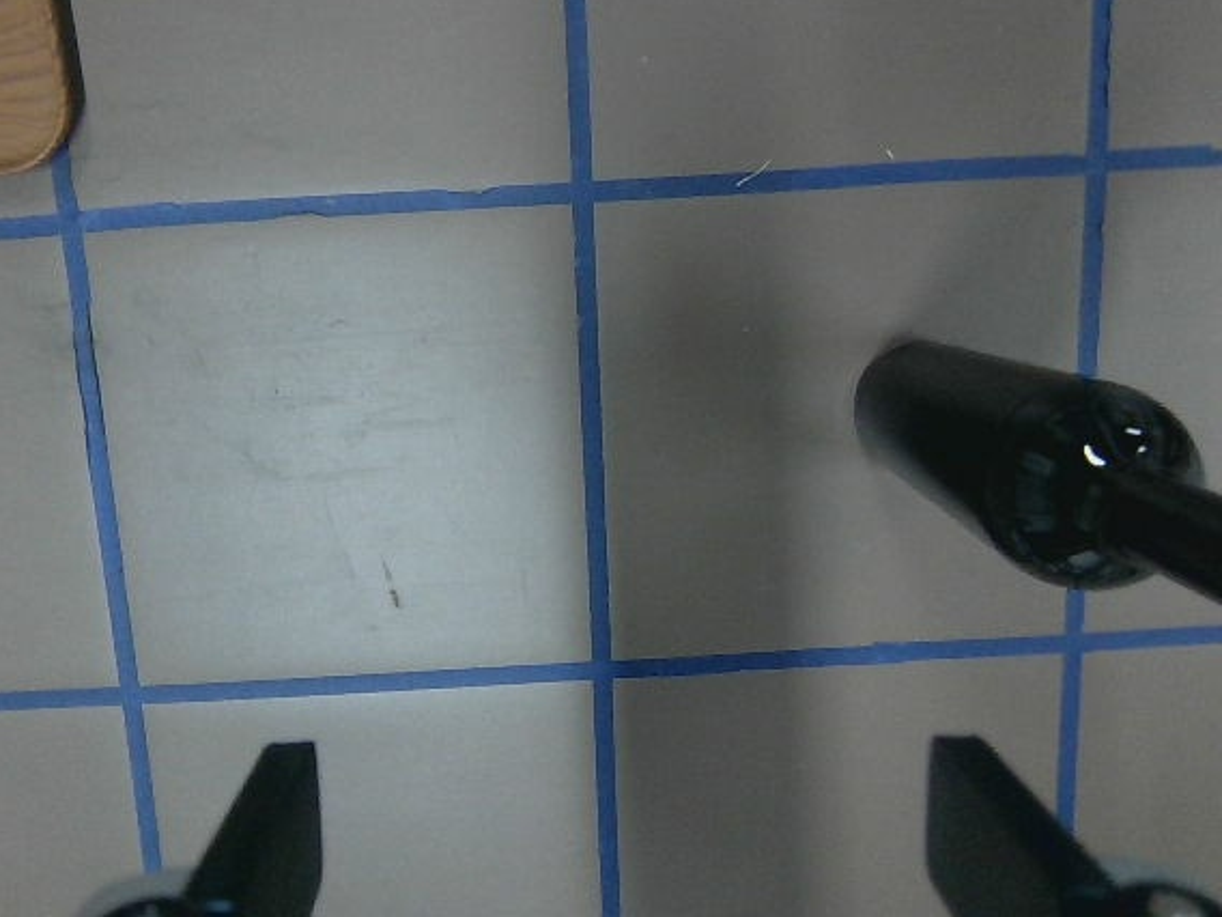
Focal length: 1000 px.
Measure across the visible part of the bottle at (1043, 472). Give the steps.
Actual size ≈ 7.1 cm
Edges: (1022, 567), (1066, 374)
Size in pixels = sqrt((1066 - 1022)^2 + (567 - 374)^2) = 198 px
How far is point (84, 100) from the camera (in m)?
0.457
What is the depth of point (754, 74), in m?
0.457
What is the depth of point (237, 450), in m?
0.486
